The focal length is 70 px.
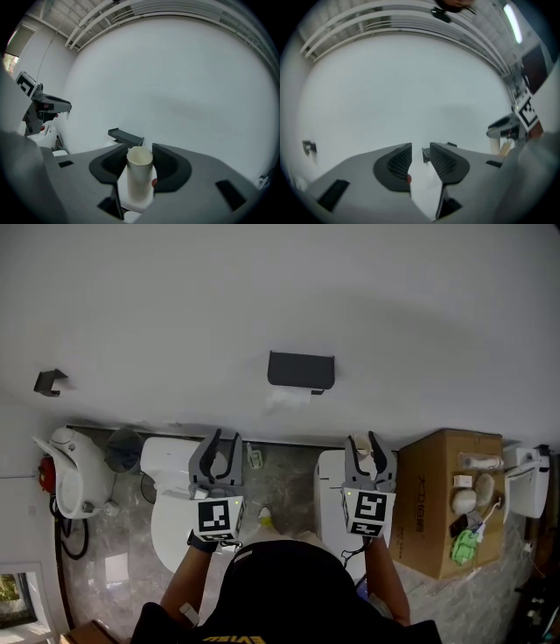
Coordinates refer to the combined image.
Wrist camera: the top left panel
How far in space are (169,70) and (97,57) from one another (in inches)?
31.95

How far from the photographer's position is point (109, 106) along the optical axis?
411mm

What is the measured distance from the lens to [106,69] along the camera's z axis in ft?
1.538

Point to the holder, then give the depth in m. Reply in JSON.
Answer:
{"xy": [126, 136], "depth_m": 0.301}

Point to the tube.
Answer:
(139, 175)

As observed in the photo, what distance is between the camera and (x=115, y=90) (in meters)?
0.407

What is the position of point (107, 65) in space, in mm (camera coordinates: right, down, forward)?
(-292, -394, 471)

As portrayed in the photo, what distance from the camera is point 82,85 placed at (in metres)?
0.580

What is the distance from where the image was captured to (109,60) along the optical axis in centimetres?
47.6

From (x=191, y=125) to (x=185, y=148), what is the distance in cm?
11.2

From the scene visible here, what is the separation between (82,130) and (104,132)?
347 mm

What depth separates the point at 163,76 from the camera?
320 mm

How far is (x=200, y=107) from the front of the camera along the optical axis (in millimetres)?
251

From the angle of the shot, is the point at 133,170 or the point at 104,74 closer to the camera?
the point at 133,170

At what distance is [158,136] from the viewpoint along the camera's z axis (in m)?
0.303

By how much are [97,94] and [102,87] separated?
0.245ft

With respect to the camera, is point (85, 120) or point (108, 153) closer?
point (108, 153)

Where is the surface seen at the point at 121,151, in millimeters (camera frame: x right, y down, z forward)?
(-29, 60, 88)

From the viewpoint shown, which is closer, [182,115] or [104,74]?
[182,115]
